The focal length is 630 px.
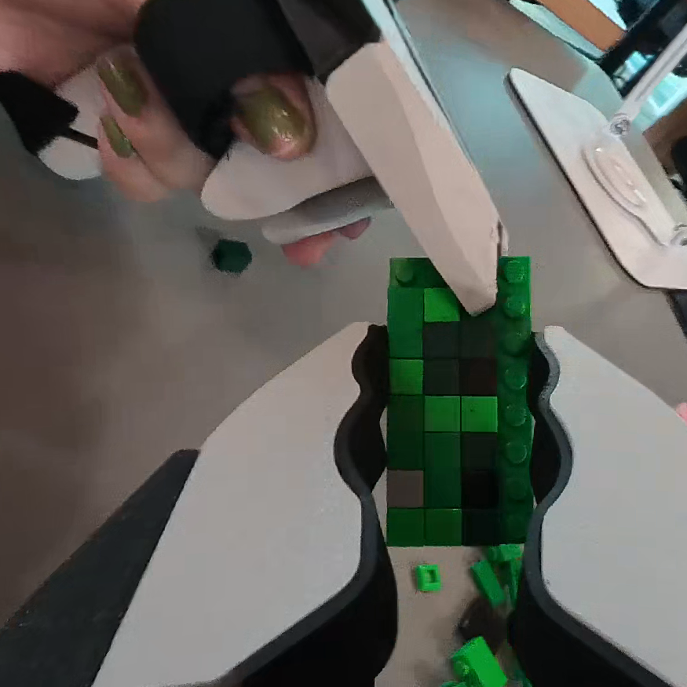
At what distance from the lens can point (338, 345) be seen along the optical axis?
119 millimetres

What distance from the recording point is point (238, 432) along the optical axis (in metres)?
0.099

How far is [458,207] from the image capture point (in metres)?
0.130

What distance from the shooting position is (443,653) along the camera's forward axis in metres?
0.196

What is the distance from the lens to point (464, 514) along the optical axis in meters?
0.129

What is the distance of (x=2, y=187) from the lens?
0.215 m

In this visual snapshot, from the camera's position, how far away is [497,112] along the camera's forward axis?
472 millimetres

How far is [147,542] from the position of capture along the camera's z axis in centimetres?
8.2

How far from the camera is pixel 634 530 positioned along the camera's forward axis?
0.073 metres
